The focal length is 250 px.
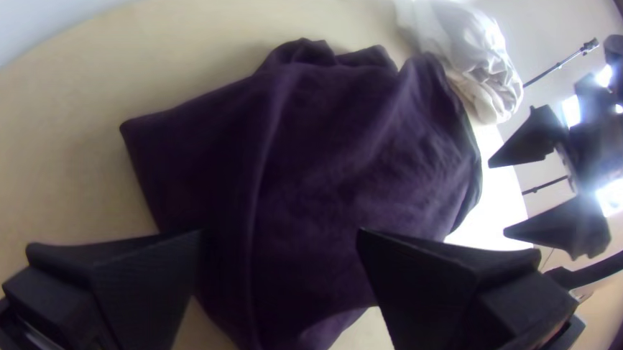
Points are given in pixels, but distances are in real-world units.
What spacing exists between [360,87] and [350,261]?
4.13 inches

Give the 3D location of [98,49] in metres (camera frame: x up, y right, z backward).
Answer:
(0.108, -0.175, -0.130)

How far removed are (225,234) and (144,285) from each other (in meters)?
0.06

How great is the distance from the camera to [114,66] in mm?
135

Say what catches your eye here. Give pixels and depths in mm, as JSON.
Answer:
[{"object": "purple-looking cloth", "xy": [330, 153], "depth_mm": 131}]

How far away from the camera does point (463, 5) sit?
0.32 meters

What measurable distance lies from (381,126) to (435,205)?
68 mm

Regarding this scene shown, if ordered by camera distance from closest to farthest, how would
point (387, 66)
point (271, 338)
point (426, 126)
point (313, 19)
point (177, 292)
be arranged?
1. point (177, 292)
2. point (271, 338)
3. point (426, 126)
4. point (387, 66)
5. point (313, 19)

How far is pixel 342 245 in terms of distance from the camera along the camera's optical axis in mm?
125

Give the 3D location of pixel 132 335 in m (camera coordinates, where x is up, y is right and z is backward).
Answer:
(-0.045, -0.047, -0.043)

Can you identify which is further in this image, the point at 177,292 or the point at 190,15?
the point at 190,15

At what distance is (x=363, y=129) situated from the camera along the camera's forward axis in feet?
0.45

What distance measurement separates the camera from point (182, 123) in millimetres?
112

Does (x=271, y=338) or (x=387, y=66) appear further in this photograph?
(x=387, y=66)

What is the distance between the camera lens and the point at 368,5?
1.100 feet

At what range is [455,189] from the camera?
0.557 feet

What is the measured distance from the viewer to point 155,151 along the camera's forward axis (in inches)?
4.30

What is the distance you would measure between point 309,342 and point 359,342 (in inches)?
3.45
